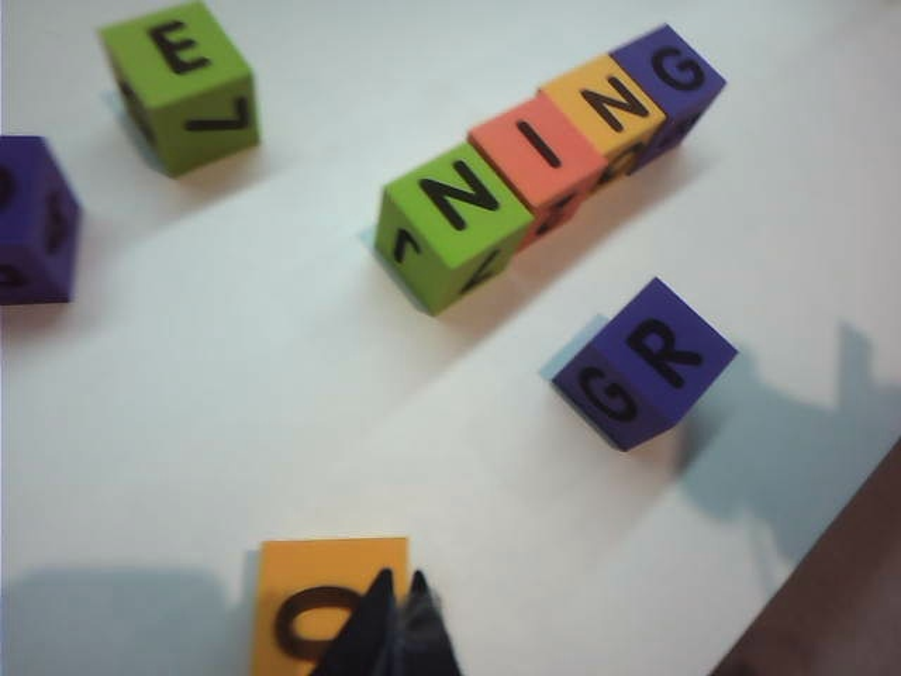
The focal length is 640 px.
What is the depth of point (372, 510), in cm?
27.7
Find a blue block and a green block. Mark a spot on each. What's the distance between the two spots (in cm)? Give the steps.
Blue block: at (642, 372), depth: about 27.3 cm
Green block: at (452, 221), depth: about 28.4 cm
Difference across the image: about 10.5 cm
Depth difference = 28.4 - 27.3 = 1.1 cm
Straight-line distance = sqrt(difference across the image^2 + depth difference^2) = sqrt(10.5^2 + 1.1^2) = 10.6 cm
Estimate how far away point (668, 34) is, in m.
0.36
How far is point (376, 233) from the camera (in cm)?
31.9
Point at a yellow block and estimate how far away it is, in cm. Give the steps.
Location: (599, 97)
Edges: (579, 67), (638, 155)
Apparent size = sqrt((638 - 579)^2 + (155 - 67)^2) = 106 px
True size: about 5.7 cm
Depth = focal length * true size / apparent size = 640 * 5.7 / 106 = 34.4 cm
